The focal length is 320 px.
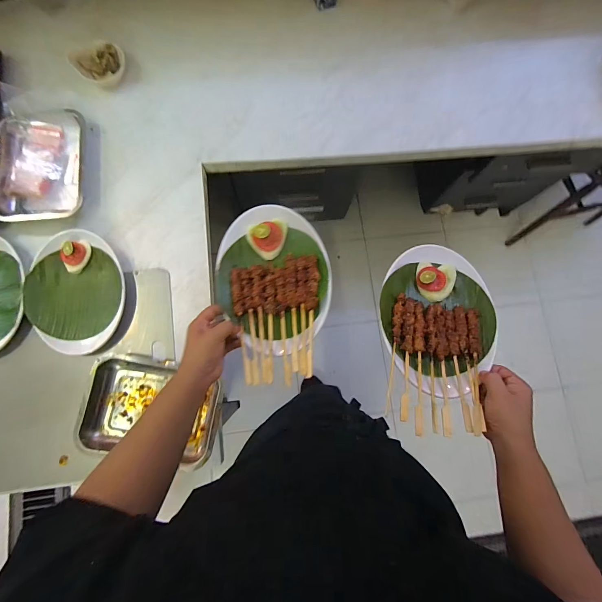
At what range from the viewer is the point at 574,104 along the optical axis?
78.8cm

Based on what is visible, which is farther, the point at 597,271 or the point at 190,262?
the point at 597,271

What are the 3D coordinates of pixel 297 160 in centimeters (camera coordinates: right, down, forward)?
(-1.0, -34.8, 78.1)

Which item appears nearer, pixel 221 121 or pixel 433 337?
pixel 433 337

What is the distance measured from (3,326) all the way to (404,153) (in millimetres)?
959

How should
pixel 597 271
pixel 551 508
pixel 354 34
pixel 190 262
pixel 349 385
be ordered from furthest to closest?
pixel 597 271 → pixel 349 385 → pixel 354 34 → pixel 190 262 → pixel 551 508

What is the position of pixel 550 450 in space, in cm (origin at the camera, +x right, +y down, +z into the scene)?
(118.5, 70.9, 149.8)

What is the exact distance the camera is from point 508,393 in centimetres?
43.9

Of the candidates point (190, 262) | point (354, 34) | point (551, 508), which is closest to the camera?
point (551, 508)

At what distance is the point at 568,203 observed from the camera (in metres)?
1.336

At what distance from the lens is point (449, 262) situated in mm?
554

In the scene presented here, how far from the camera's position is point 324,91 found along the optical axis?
763 mm

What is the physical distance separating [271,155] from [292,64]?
22.6 centimetres

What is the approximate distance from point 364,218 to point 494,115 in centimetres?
75.2

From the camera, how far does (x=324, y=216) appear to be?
115.7 cm

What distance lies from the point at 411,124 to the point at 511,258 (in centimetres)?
109.2

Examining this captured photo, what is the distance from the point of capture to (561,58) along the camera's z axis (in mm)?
789

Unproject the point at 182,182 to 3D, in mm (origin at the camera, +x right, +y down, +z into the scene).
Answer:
(-270, -271, 721)

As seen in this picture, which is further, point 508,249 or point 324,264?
point 508,249

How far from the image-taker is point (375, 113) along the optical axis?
76.8 centimetres

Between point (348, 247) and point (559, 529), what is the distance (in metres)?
1.191

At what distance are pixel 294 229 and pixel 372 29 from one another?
61.5cm

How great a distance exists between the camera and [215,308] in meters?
0.521
